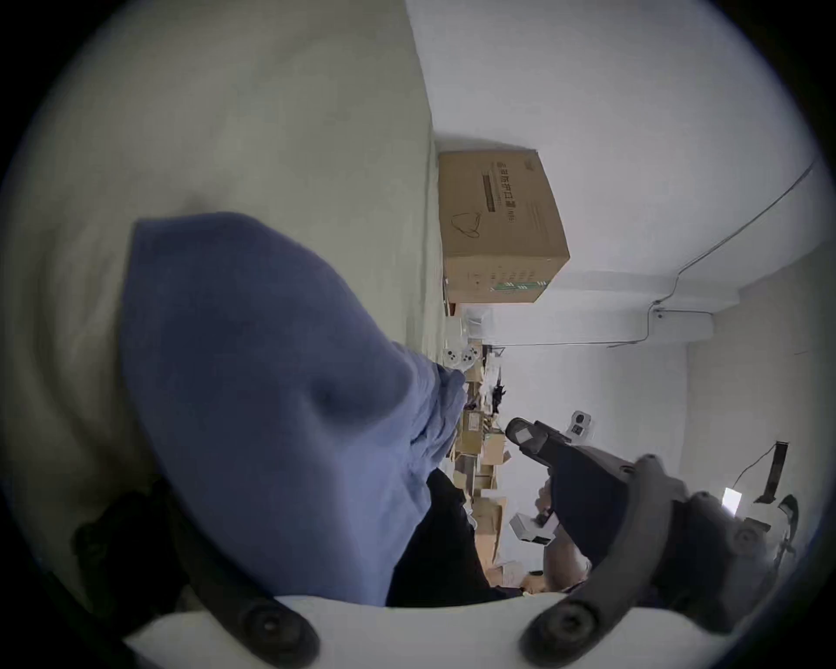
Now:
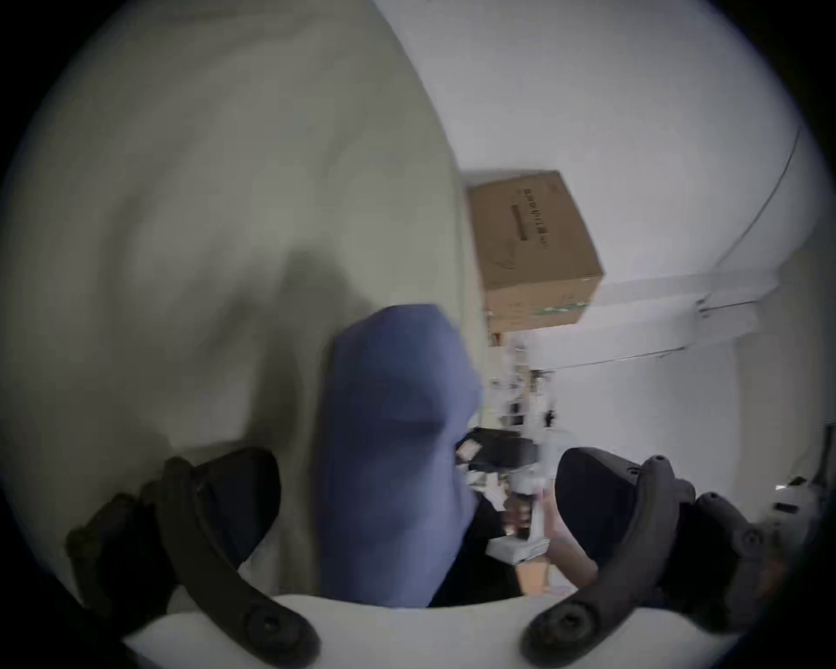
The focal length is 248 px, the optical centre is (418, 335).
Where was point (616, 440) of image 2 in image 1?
[562, 419]
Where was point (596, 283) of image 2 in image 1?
[559, 265]
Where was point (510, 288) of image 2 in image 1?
[472, 258]
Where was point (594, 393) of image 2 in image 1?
[542, 373]
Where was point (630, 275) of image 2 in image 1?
[591, 264]
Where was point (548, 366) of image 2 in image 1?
[500, 342]
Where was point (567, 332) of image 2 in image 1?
[522, 311]
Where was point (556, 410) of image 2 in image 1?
[504, 386]
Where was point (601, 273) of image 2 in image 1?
[566, 256]
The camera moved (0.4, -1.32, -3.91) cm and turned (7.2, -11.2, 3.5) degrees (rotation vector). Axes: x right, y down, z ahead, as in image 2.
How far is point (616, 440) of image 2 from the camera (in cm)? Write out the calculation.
Same point in image 1: (562, 419)
Lens distortion: too large to triangulate
Estimated depth ≈ 246.5 cm
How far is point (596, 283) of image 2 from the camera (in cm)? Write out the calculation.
Same point in image 1: (559, 265)
Lens distortion: too large to triangulate
Estimated depth ≈ 77.6 cm
